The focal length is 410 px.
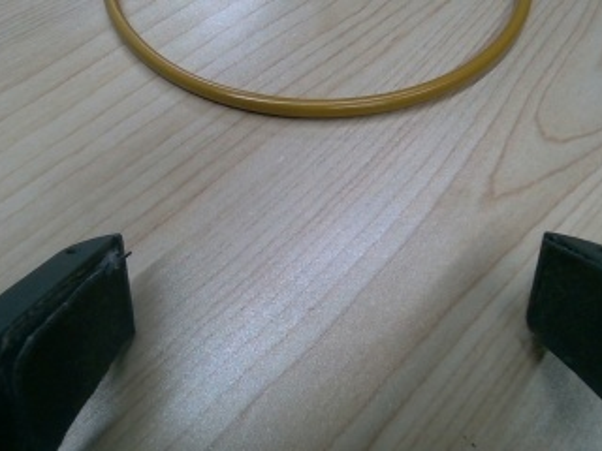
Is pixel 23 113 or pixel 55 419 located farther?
pixel 23 113

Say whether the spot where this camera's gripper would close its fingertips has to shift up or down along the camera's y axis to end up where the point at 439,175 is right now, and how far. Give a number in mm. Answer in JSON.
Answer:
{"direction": "up", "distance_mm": 21}

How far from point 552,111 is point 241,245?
102mm

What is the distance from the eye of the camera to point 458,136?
0.121 metres

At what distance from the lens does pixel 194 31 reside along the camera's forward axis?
0.139m

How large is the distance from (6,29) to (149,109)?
0.068m

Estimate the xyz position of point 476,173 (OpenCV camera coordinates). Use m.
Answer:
(0.049, -0.014, 0.115)

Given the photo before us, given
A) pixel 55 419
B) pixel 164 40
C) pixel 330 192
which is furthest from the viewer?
pixel 164 40

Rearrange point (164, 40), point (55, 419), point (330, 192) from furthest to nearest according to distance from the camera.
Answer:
point (164, 40), point (330, 192), point (55, 419)

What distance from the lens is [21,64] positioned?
5.17 inches

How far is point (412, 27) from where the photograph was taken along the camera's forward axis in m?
0.142

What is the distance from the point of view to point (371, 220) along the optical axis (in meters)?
0.108

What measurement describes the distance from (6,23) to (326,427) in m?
0.168

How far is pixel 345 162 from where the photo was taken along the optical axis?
116 mm

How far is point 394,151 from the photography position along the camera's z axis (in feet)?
0.388

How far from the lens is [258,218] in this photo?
10.8cm

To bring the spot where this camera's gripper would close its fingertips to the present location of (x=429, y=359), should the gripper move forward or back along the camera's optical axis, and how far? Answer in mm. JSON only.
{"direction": "back", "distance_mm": 21}

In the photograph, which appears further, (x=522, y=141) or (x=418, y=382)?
(x=522, y=141)

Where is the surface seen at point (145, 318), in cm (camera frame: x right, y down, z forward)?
(-3.7, 2.2, 9.5)

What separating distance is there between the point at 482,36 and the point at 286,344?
122mm

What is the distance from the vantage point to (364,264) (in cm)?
10.3

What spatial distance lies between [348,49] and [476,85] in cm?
4.2

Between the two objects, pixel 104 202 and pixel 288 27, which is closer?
pixel 104 202

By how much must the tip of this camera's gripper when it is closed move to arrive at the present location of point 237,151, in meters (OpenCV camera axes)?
(-0.024, -0.029, 0.004)

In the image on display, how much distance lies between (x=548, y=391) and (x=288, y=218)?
0.071 metres

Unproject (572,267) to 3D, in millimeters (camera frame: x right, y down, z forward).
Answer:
(48, 7, 73)

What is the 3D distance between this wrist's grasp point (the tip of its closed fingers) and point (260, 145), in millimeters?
36
